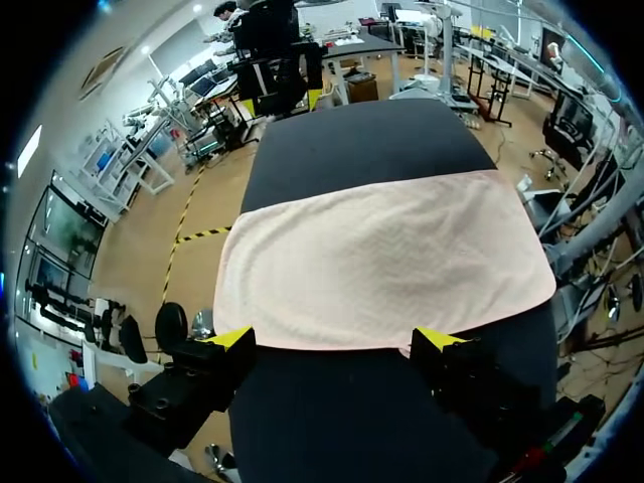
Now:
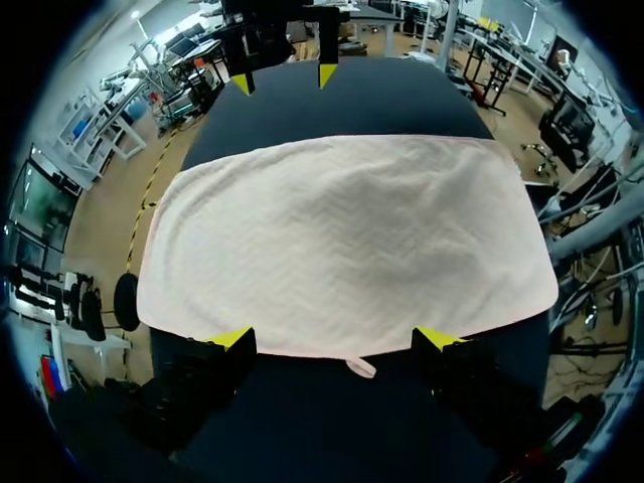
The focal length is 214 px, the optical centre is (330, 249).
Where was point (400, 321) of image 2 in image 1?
[433, 318]
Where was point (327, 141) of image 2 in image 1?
[367, 189]
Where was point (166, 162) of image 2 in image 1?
[197, 198]
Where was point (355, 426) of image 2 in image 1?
[406, 402]
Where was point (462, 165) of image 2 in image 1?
[470, 197]
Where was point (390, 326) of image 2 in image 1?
[427, 322]
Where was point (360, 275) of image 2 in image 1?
[403, 288]
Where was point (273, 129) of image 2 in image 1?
[320, 178]
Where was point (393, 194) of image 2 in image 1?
[421, 228]
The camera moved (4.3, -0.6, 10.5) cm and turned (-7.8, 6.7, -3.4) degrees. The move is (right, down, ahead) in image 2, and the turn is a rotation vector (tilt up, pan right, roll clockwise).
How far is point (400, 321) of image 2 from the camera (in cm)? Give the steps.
Match in image 1: (433, 318)
Lens distortion: too large to triangulate
Estimated depth ≈ 22.9 cm
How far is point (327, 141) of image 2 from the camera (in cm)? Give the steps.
Match in image 1: (367, 189)
Lens distortion: too large to triangulate
Estimated depth ≈ 31.8 cm
